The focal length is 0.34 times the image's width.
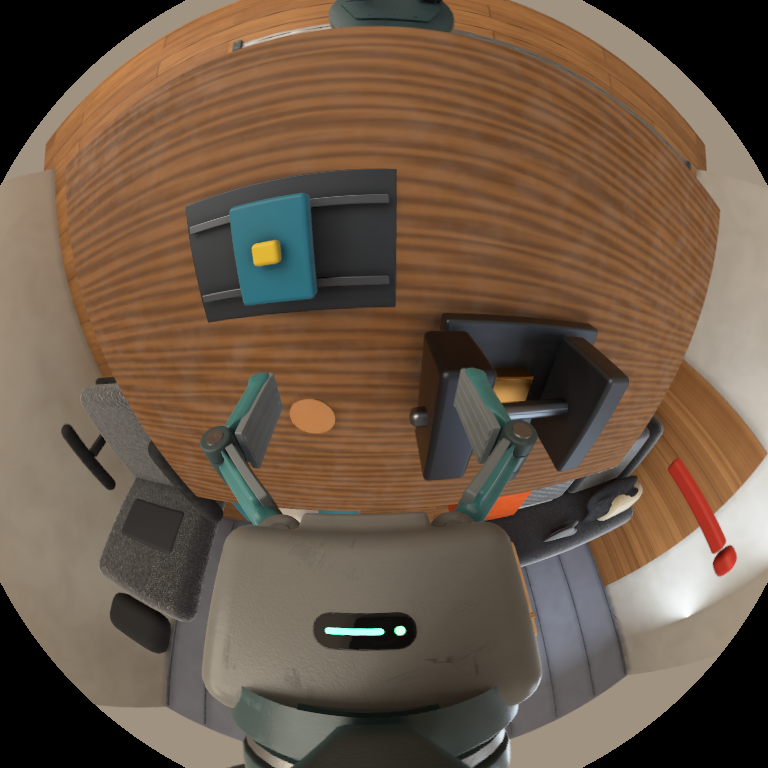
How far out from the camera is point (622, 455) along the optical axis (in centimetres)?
63.9

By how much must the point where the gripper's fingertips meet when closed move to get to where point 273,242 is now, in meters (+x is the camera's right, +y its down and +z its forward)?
(-0.101, -0.143, 0.081)

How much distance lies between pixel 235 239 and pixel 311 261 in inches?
3.63

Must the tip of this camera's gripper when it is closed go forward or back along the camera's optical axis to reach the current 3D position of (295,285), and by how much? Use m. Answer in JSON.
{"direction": "forward", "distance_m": 0.123}

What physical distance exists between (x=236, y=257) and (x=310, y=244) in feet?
0.283

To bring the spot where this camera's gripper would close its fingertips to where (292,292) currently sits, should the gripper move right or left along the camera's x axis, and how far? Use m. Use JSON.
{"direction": "left", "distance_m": 0.092}

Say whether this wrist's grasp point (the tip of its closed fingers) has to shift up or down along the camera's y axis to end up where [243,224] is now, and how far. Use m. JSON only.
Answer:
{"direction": "up", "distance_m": 0.171}

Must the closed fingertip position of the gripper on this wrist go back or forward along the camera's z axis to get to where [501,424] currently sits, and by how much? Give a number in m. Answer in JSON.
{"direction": "back", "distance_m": 0.035}

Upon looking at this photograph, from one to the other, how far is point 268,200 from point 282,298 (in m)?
0.112

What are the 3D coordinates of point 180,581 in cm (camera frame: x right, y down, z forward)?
(-81.2, 78.8, 59.2)

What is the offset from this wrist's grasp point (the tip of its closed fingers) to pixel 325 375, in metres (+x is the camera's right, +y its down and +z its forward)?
(-0.080, -0.015, 0.251)

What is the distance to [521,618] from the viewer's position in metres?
0.032

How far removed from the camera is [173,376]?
14.54 inches

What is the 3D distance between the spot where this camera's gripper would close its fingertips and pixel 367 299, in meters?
0.215

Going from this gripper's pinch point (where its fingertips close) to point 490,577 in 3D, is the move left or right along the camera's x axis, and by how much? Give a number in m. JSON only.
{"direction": "right", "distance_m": 0.031}

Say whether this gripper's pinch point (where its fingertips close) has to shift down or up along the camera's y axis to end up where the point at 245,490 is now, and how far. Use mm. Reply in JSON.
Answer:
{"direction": "down", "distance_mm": 32}

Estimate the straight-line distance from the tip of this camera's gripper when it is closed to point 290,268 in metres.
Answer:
0.191

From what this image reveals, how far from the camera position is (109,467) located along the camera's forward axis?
1193 millimetres

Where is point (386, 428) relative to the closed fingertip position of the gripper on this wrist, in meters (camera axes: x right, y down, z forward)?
(0.013, 0.077, 0.323)

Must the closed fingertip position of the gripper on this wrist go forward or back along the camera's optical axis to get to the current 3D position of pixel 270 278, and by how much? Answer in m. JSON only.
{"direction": "forward", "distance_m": 0.115}
